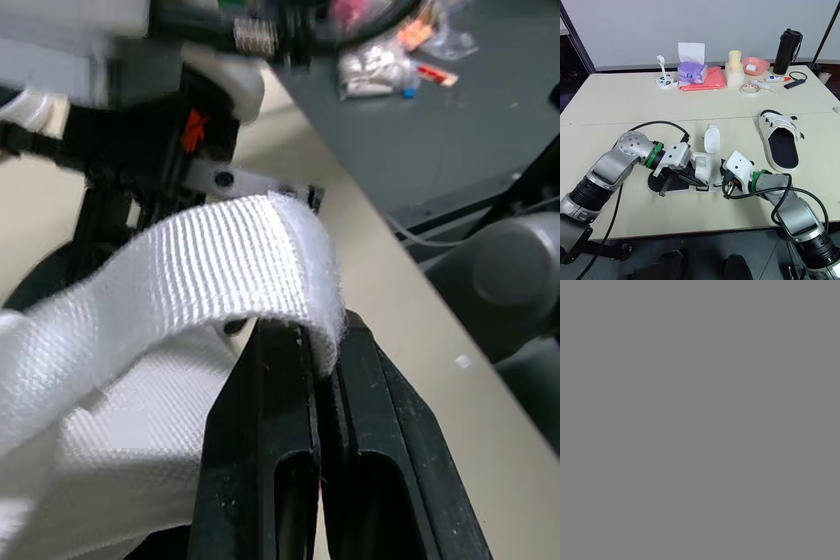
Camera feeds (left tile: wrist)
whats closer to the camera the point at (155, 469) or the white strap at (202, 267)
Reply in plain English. The point at (155, 469) and the white strap at (202, 267) differ in depth, and the closer of them is the white strap at (202, 267).
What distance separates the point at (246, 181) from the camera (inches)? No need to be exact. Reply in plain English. The camera is separated from the point at (246, 181) by 5 in.
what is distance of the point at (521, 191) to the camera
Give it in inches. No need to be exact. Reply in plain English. From where the picture was taken, the point at (521, 191) is about 25 in away.
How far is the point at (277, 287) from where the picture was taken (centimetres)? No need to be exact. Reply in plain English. The point at (277, 287) sits 6 cm from the camera.
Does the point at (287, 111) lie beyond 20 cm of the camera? Yes
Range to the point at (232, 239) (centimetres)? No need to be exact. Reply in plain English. The estimated depth of the point at (232, 239) from the camera is 6 cm.
